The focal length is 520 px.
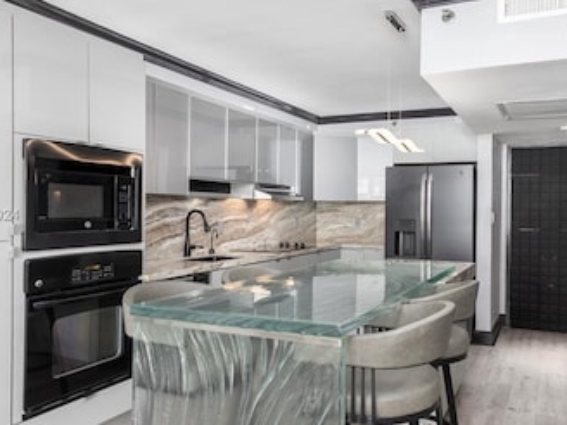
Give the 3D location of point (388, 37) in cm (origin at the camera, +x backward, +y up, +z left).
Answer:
(-321, 109, -66)

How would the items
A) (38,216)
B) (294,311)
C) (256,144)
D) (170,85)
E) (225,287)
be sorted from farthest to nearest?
(256,144) → (170,85) → (38,216) → (225,287) → (294,311)

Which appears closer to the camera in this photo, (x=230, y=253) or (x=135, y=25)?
(x=135, y=25)

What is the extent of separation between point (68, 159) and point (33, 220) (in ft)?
1.17

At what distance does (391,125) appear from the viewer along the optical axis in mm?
5299

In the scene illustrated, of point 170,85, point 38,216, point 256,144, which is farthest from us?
point 256,144

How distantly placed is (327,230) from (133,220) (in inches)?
133

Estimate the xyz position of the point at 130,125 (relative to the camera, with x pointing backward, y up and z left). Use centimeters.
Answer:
(-333, 53, 91)

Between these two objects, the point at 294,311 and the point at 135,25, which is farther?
the point at 135,25

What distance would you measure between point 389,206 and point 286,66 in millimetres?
2029

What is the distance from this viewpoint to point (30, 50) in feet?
9.00

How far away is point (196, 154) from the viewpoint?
411 cm

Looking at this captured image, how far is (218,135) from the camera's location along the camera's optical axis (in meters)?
4.38

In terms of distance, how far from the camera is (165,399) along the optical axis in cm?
187

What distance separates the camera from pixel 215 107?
4336 millimetres

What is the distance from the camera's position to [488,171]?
16.3ft

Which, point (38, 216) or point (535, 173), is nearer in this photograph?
point (38, 216)

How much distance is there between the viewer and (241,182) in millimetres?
4619

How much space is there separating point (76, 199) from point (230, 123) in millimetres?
1844

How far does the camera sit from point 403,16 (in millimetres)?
2850

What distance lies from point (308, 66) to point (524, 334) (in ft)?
12.0

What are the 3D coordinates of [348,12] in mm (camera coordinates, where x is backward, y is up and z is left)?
(-2877, 1102, -367)

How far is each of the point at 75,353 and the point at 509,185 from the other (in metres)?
4.64
